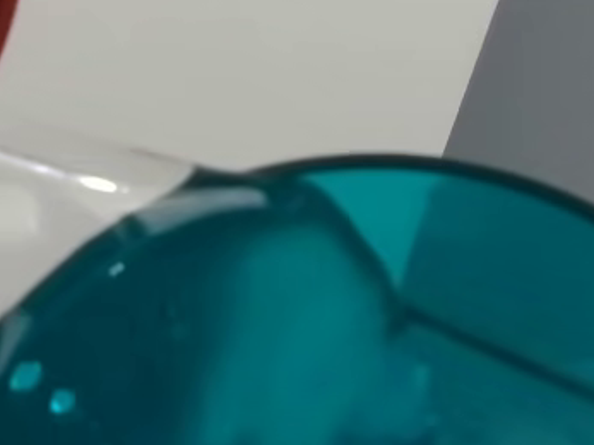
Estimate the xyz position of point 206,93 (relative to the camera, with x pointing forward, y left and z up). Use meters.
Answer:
(0.294, 0.025, 0.036)

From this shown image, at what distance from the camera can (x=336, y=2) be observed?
321mm

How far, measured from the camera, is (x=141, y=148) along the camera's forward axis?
0.279 meters

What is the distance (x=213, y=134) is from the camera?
0.992ft

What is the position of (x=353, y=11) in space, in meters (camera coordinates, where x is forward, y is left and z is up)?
(0.328, -0.018, 0.066)

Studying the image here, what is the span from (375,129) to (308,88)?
1.64 inches

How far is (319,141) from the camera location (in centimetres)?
33.7

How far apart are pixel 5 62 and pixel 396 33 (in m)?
0.148

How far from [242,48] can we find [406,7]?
0.246 feet

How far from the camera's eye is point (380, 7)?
0.338 meters

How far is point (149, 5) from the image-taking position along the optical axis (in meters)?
0.270

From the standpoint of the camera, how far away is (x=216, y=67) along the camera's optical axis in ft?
0.962

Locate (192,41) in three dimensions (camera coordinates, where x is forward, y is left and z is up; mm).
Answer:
(284, 28, 49)

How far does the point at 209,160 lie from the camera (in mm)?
305

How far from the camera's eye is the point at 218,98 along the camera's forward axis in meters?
0.298
